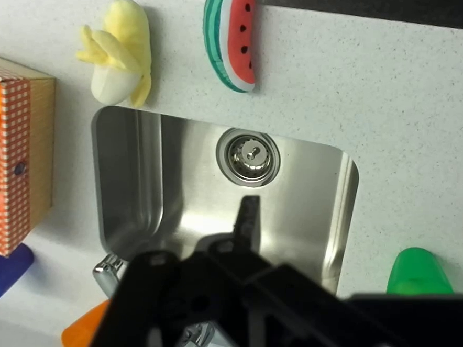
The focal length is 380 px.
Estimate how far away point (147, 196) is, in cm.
69.5
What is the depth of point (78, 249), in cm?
63.7
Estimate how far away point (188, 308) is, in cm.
11.2
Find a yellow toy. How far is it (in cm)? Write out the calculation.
Position in the image: (117, 49)
Endpoints: (113, 104), (115, 0)
Size in pixels = sqrt((115 - 113)^2 + (104 - 0)^2) = 104 px
True size: about 11.7 cm
Depth = focal length * true size / size in pixels = 380 * 11.7 / 104 = 42.8 cm
